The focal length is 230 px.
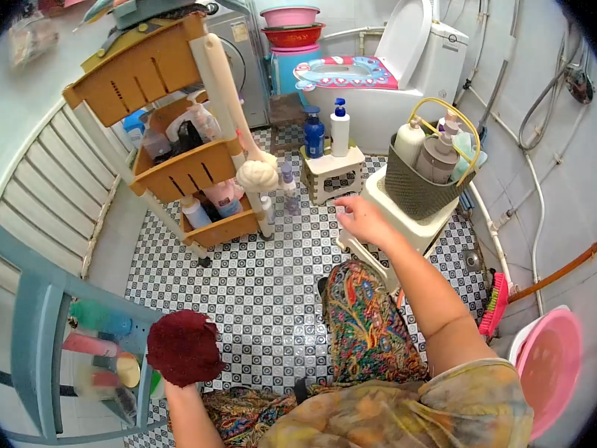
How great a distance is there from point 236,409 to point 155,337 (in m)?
0.22

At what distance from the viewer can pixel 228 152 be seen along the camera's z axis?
531 mm

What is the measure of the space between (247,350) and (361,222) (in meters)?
0.64

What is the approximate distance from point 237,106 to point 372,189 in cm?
39.7

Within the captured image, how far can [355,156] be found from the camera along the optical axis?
88.2cm

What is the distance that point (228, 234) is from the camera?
95.2cm

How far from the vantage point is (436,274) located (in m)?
0.29

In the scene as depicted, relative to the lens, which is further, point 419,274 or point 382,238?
point 382,238

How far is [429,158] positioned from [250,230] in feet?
2.46

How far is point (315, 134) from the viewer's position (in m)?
0.79

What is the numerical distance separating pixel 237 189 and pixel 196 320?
607 millimetres

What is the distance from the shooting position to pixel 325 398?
29.4 centimetres

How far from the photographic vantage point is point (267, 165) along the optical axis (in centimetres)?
52.8

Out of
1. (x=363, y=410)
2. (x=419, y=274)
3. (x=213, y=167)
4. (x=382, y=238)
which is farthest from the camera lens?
(x=213, y=167)

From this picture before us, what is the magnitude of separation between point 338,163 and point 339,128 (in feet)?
0.51

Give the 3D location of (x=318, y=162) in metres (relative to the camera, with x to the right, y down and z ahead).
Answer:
(0.077, -0.236, 0.866)

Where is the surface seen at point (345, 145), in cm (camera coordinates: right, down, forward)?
(17.8, -30.1, 83.1)

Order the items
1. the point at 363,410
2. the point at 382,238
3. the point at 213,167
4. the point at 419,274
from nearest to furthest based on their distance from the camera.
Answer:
1. the point at 363,410
2. the point at 419,274
3. the point at 382,238
4. the point at 213,167

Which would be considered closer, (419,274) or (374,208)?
(419,274)

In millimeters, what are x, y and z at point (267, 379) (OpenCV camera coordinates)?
(-104, 534, 654)

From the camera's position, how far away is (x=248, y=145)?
50.9 cm

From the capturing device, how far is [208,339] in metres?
0.34
